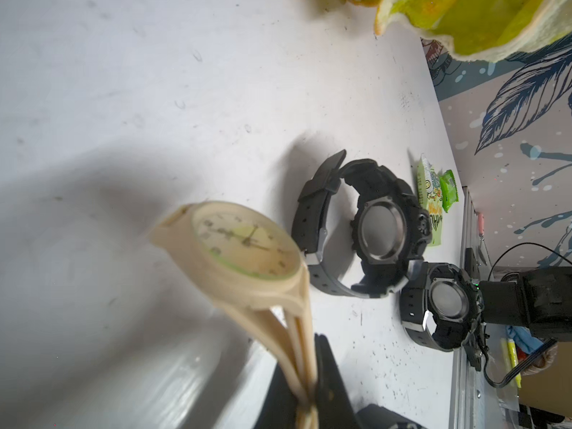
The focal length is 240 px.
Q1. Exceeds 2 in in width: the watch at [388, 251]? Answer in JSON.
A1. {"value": true}

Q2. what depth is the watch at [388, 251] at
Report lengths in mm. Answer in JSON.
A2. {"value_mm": 141}

